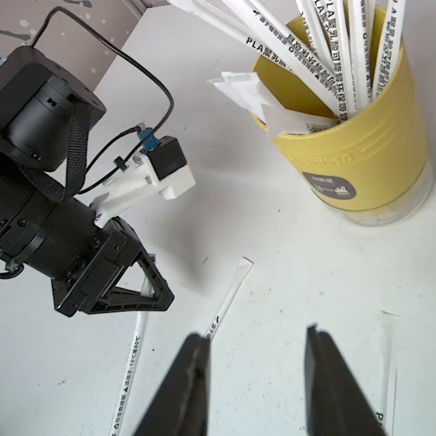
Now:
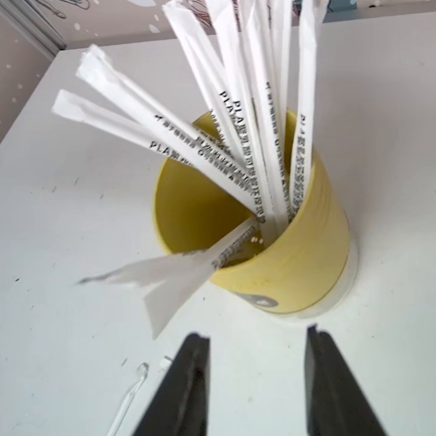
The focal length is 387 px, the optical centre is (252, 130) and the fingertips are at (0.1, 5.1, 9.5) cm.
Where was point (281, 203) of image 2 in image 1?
[364, 99]
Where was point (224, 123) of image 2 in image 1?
[312, 26]
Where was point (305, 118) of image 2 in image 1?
out of view
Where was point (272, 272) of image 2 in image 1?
[353, 149]
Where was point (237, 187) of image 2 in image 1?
[322, 87]
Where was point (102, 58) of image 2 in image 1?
out of view
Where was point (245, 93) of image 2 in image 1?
out of view
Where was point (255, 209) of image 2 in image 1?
[337, 108]
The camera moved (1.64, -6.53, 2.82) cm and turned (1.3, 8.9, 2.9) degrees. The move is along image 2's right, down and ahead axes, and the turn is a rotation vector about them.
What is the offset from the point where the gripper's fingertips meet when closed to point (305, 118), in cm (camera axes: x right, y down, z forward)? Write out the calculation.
Same point in image 1: out of view, so can't triangulate
Estimated depth ≈ 21.4 cm
Right of the camera = (x - centre x) * depth / focal length = (305 - 252) * 21.4 / 387 = 2.9 cm
Down from the camera = (y - centre y) * depth / focal length = (118 - 130) * 21.4 / 387 = -0.7 cm
Offset = (right, down, depth) - fingertips = (2.9, -0.7, 21.4) - (0.1, 5.1, 9.5) = (2.8, -5.8, 11.9) cm
Between the fingers? no
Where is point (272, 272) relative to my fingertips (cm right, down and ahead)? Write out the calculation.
Same point in image 1: (353, 149)
Lens distortion: small
Without the rotation = (353, 149) rotated by (-1.3, -8.9, -2.9) degrees = (292, 154)
Shift in y = 154 - 272 = -118 px
Pixels from centre = 154 - 130 = 24 px
Depth = (focal length * move down - pixels from centre * move ahead) / shift = (387 * (-6.53) - 24 * 2.82) / (-118) = (-2527.11 - 67.68) / (-118) = -2594.79 / (-118) = 22.0 cm
Right of the camera ≈ 1.2 cm
Down from the camera ≈ 7.6 cm
Offset = (right, down, depth) - fingertips = (1.2, 7.6, 22.0) - (0.1, 5.1, 9.5) = (1.1, 2.5, 12.5) cm
Between the fingers? no
